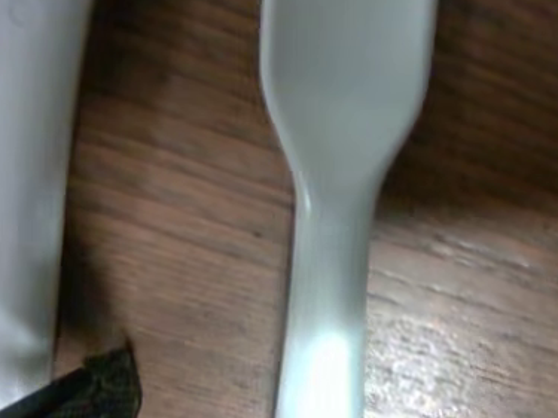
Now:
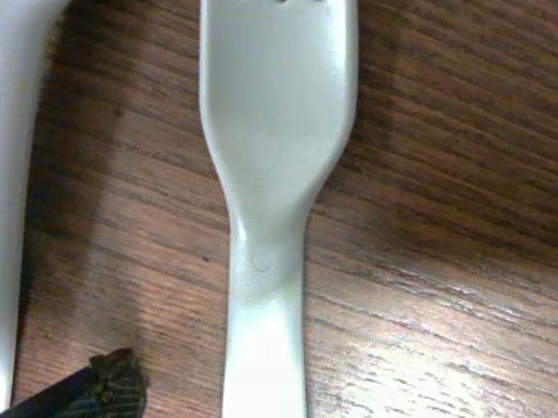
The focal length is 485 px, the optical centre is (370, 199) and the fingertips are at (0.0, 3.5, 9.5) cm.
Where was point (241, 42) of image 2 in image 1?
[311, 0]
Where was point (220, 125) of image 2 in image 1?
[285, 93]
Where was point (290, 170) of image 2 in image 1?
[362, 143]
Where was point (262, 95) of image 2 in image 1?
[333, 61]
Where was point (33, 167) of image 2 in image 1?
[73, 141]
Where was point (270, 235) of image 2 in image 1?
[338, 213]
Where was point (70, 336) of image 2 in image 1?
[110, 317]
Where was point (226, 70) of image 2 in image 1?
[294, 32]
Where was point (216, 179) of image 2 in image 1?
[275, 151]
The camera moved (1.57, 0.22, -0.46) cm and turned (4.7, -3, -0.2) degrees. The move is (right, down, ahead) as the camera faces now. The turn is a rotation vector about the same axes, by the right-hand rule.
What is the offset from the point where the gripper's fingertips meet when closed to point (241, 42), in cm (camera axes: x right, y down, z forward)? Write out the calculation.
Same point in image 1: (311, 0)
Lens distortion: small
With the camera's turn undone = (311, 0) rotated by (-4.7, 3, 0.2) degrees = (339, 46)
Disparity in x = 339 − 241 = 98 px
Pixels from centre = 339 − 370 = -31 px
Depth = (focal length × move right − pixels from centre × move ahead) / disparity = (485 × 1.57 − (-31) × (-0.46)) / 98 = (761.45 − 14.26) / 98 = 747.19 / 98 = 7.6 cm
Right of the camera = (x − centre x) × depth / focal length = (241 − 370) × 7.6 / 485 = -2.0 cm
Down from the camera = (y − centre y) × depth / focal length = (42 − 199) × 7.6 / 485 = -2.5 cm
From the fingertips = (right, down, depth) − fingertips = (-2.0, -2.5, 7.6) − (0.0, 3.5, 9.5) = (-2.0, -6.0, -1.9) cm
Between the fingers? no
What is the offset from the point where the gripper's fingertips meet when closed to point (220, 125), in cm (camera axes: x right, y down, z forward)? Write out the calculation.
Same point in image 1: (285, 93)
Lens distortion: small
With the camera's turn undone = (285, 93) rotated by (-4.7, 3, 0.2) degrees = (312, 134)
Disparity in x = 312 − 220 = 92 px
Pixels from centre = 312 − 370 = -58 px
Depth = (focal length × move right − pixels from centre × move ahead) / disparity = (485 × 1.57 − (-58) × (-0.46)) / 92 = (761.45 − 26.68) / 92 = 734.77 / 92 = 8.0 cm
Right of the camera = (x − centre x) × depth / focal length = (220 − 370) × 8.0 / 485 = -2.5 cm
Down from the camera = (y − centre y) × depth / focal length = (125 − 199) × 8.0 / 485 = -1.2 cm
From the fingertips = (right, down, depth) − fingertips = (-2.5, -1.2, 8.0) − (0.0, 3.5, 9.5) = (-2.5, -4.7, -1.5) cm
Between the fingers? no
